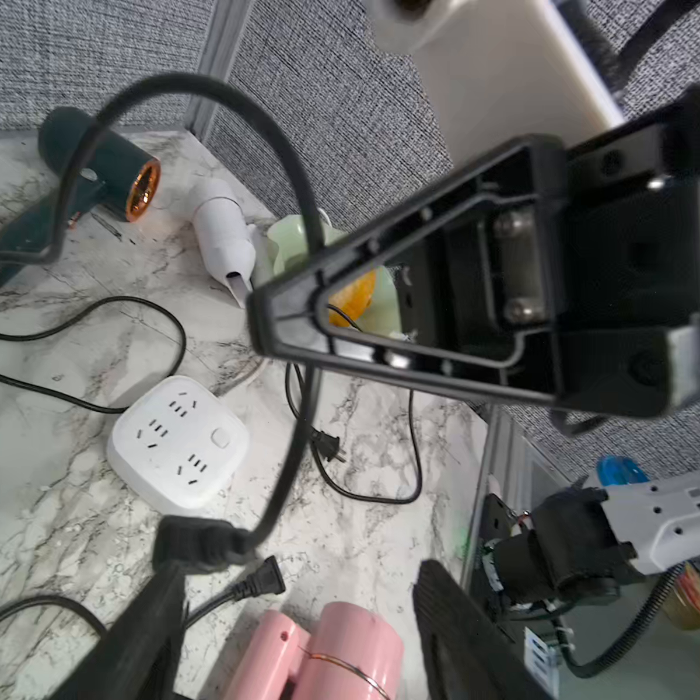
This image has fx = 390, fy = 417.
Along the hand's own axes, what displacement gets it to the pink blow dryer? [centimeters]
3.2cm to the right, 19.7cm down, 8.3cm forward
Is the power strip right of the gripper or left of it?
left
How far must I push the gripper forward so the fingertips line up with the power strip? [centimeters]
19.2cm
